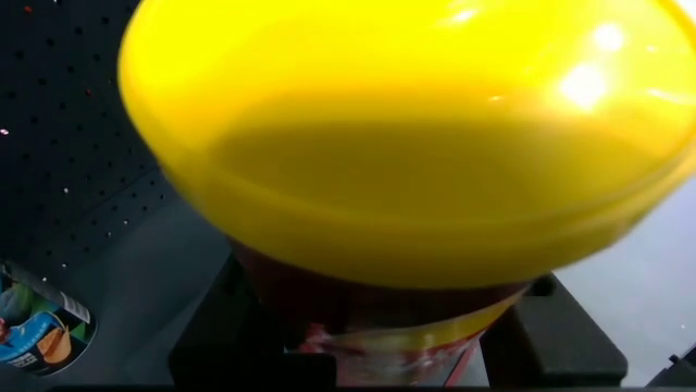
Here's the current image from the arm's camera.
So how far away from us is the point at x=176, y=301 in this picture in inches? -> 14.3
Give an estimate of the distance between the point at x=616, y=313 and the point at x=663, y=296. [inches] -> 2.7
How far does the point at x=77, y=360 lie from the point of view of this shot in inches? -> 13.2
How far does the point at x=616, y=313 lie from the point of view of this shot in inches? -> 16.9
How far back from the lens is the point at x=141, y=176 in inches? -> 16.9
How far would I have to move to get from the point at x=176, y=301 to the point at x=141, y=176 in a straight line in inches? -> 6.5
